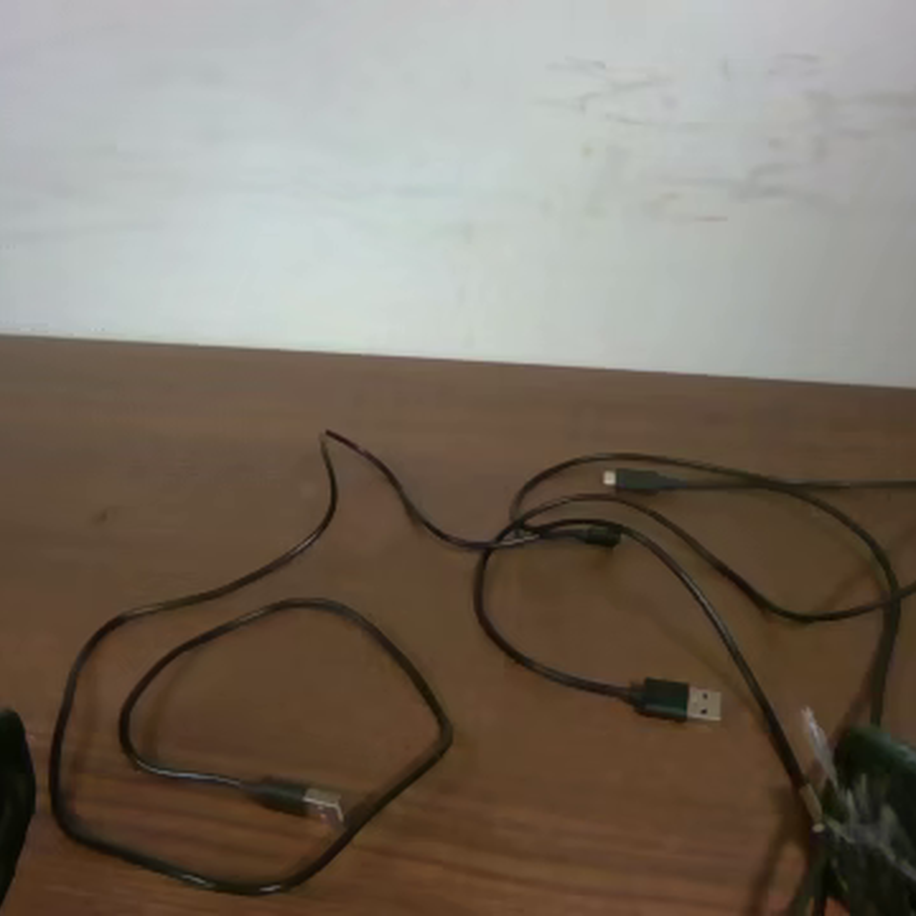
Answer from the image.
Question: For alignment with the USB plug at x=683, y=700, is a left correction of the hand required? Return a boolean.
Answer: False

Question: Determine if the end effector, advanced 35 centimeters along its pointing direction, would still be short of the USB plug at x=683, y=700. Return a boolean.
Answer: False

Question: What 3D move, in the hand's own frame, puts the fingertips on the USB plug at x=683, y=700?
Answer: 9.7 centimeters right, 15.3 centimeters down, 18.5 centimeters forward

